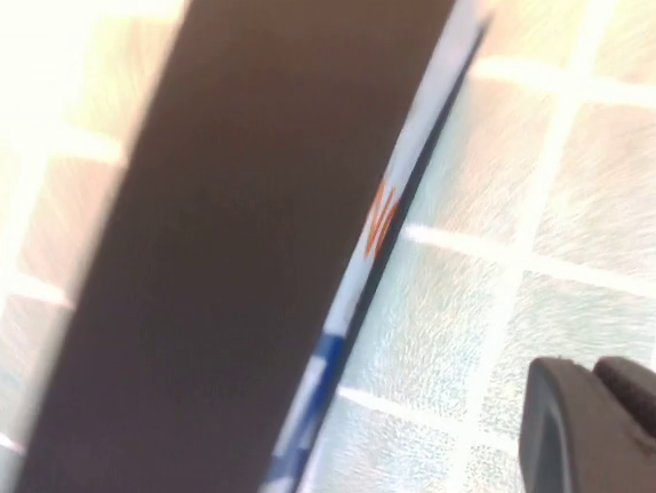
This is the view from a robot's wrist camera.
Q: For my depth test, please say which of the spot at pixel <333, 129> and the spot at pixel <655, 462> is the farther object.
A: The spot at pixel <333, 129>
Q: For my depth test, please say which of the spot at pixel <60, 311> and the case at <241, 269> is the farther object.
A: The spot at pixel <60, 311>
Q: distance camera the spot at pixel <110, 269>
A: Approximately 18.3 cm
